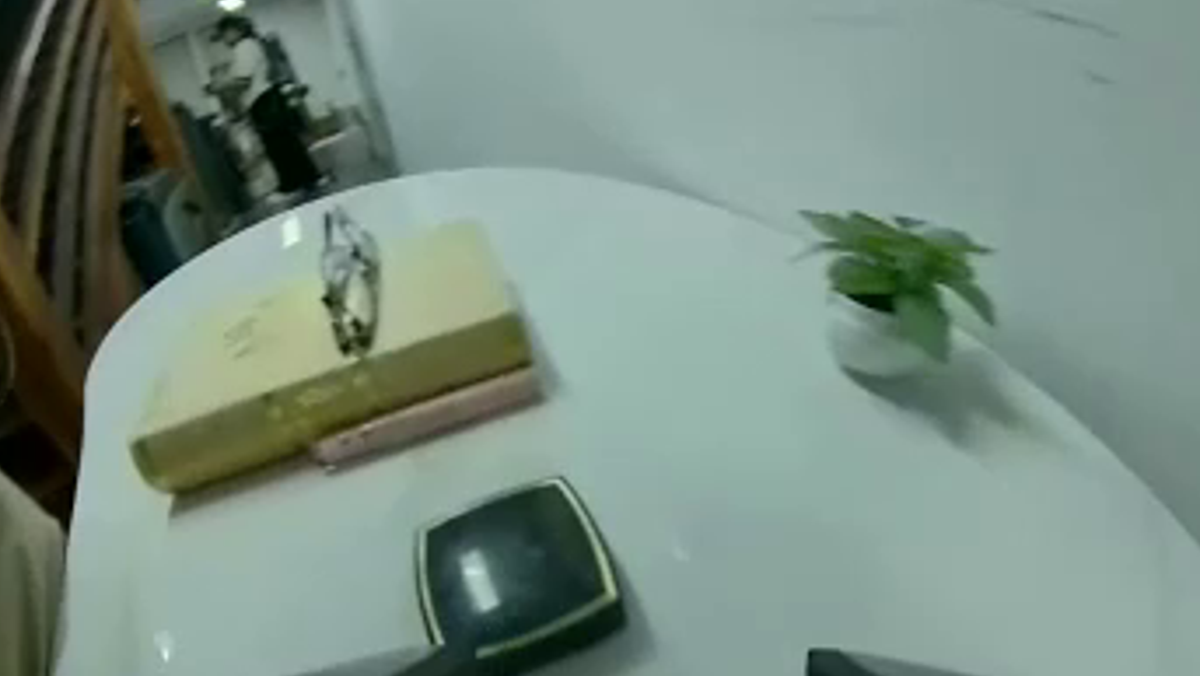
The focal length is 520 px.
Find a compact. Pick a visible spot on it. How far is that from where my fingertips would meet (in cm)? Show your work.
Where the fingertips would meet: pixel (589, 641), depth ≈ 10.7 cm
Compact: pixel (519, 569), depth ≈ 17.9 cm
Ahead = object depth - fingertip depth = 17.9 - 10.7 = 7.2 cm
Right of the fingertips ≈ -2.9 cm
Down from the fingertips ≈ 0.9 cm
Distance = sqrt(ahead^2 + right^2 + down^2) = sqrt(7.2^2 + (-2.9)^2 + 0.9^2) = 7.8 cm
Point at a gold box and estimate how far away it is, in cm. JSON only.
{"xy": [327, 359], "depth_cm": 25.0}
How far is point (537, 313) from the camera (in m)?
0.349
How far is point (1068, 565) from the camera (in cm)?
16.6
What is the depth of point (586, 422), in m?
0.262
